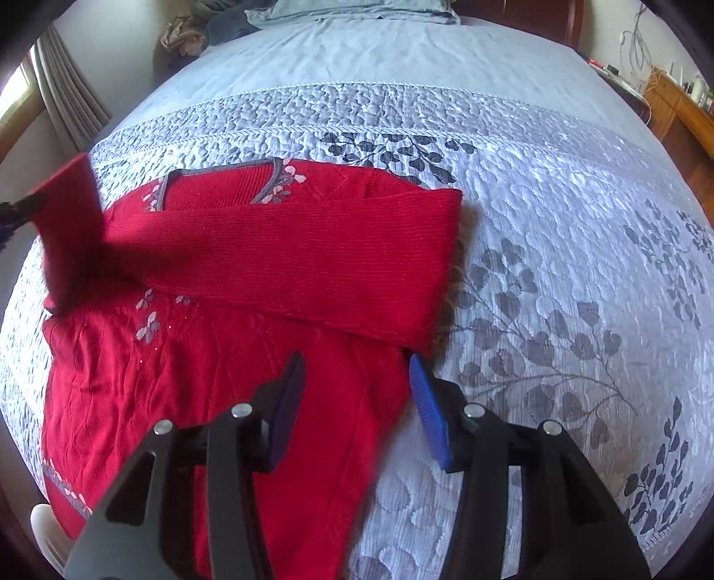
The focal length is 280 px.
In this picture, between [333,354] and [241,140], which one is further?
[241,140]

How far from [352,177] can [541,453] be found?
269 mm

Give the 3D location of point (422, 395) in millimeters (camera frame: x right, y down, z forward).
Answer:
(25, 40, 100)

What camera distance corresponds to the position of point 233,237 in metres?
0.233

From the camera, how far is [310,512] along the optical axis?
0.131m

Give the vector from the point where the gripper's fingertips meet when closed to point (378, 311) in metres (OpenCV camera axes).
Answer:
(0.013, -0.024, 0.061)

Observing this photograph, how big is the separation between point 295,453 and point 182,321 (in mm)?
141

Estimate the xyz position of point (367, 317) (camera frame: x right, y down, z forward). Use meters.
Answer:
(0.007, 0.017, 0.188)

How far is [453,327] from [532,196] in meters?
0.177

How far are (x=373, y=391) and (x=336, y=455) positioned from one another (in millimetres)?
48

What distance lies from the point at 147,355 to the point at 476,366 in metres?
0.263

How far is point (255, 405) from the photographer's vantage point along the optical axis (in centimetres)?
8.1

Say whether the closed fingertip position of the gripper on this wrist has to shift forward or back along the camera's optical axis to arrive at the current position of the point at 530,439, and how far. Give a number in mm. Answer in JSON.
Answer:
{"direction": "back", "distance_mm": 63}

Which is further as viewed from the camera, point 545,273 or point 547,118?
point 547,118

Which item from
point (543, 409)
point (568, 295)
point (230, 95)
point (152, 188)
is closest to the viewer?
point (543, 409)

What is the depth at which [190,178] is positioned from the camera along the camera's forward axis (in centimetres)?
29.3

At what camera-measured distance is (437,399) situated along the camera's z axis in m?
0.087

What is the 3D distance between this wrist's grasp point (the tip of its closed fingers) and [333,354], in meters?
0.055

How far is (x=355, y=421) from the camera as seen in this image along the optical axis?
15.9cm

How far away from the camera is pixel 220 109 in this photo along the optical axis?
37.9cm

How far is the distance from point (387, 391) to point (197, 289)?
0.175 metres

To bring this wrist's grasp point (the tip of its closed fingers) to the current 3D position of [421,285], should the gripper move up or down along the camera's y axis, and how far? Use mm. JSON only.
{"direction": "up", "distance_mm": 42}

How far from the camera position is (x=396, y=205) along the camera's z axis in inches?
8.88

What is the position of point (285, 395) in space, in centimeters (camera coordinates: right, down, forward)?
(-2.5, 3.6, 9.0)

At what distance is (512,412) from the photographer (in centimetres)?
15.1

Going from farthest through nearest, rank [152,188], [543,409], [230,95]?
[230,95] > [152,188] > [543,409]

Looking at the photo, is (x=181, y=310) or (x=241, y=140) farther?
(x=241, y=140)
